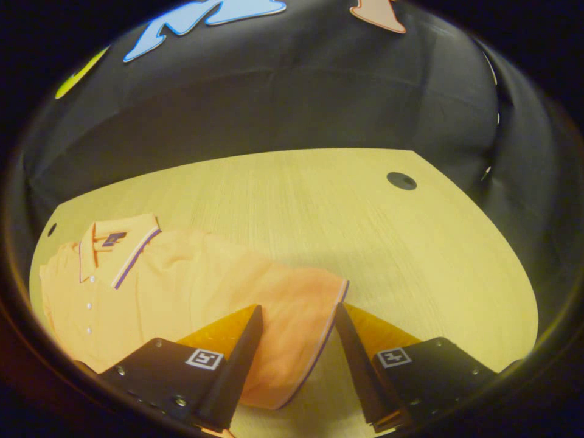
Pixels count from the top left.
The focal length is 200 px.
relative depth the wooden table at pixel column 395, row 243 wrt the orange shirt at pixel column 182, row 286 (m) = 0.037
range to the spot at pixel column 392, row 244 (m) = 0.184
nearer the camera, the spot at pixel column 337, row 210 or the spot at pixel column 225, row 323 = spot at pixel column 225, row 323
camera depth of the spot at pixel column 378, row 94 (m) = 0.286
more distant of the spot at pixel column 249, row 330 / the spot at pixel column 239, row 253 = spot at pixel column 239, row 253
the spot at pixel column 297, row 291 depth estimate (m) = 0.151
